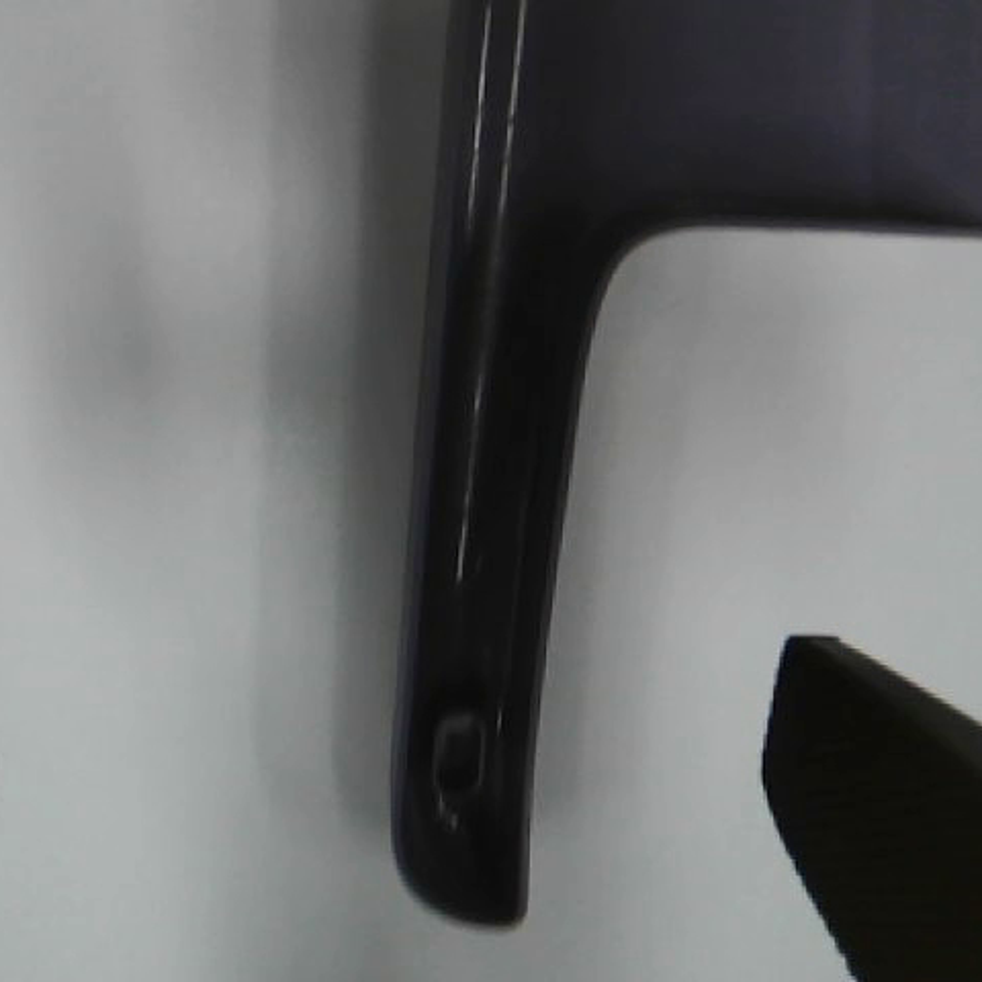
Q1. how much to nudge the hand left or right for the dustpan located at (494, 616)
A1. right by 2.7 centimetres

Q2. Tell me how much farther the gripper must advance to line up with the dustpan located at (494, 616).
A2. 9.2 centimetres

